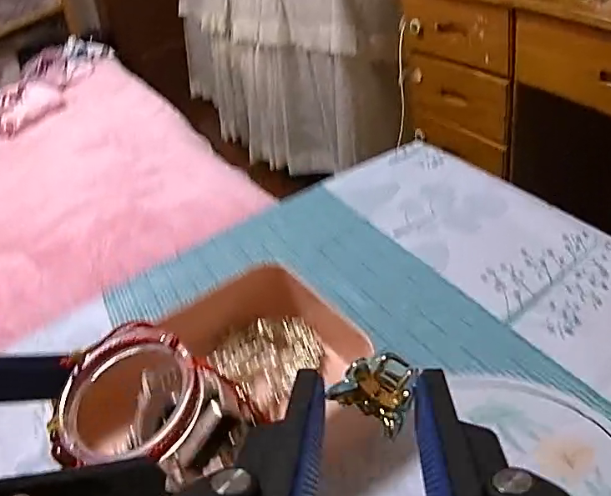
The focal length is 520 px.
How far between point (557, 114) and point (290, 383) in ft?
3.15

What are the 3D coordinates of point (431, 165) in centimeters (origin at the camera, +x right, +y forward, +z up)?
(12.5, 49.4, 8.3)

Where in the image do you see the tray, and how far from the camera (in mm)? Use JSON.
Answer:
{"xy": [275, 298], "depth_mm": 346}

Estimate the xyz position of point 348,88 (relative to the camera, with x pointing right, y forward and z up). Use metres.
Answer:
(0.106, 1.285, 0.415)

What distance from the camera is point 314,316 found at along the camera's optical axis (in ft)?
1.07

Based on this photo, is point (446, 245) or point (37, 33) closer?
point (446, 245)

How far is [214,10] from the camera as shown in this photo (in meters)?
1.88

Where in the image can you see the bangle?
[133,411]

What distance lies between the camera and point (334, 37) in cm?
122.0

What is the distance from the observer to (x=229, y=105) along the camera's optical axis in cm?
204.8

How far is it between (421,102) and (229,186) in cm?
63.4

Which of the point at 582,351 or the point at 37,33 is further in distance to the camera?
the point at 37,33

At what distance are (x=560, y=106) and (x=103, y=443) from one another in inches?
41.66

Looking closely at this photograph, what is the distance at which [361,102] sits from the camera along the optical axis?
1.31 meters

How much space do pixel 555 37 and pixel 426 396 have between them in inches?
35.01

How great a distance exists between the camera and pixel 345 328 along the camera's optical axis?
0.29 m

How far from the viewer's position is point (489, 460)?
83 millimetres

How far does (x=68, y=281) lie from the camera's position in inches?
26.93

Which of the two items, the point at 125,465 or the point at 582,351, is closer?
the point at 125,465
